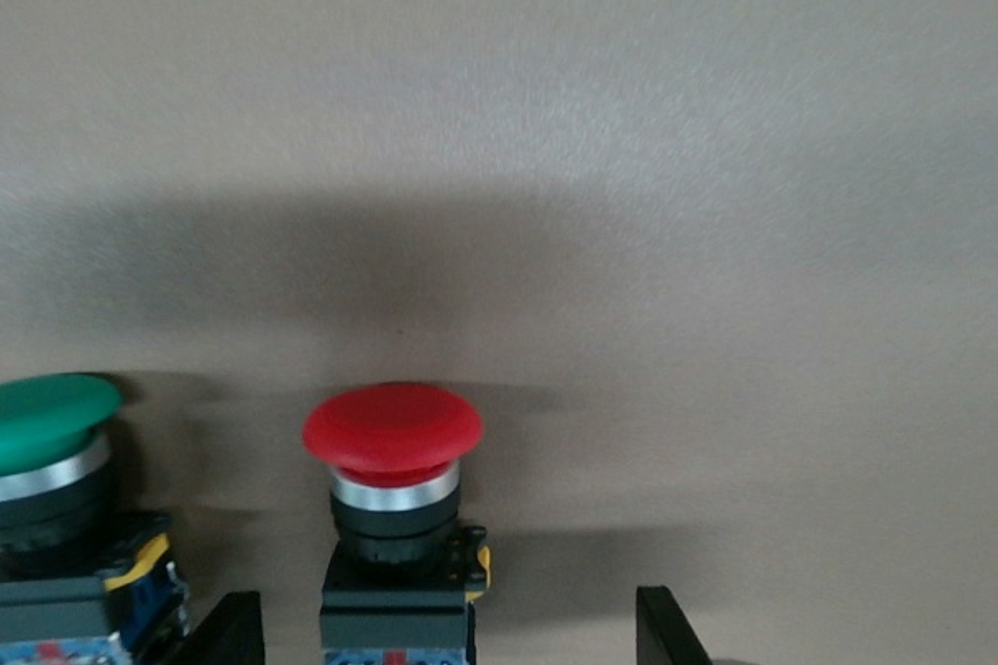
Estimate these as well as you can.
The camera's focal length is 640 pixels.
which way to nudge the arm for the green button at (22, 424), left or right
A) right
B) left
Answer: B
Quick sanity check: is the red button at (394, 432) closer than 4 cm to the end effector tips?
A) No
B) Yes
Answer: A
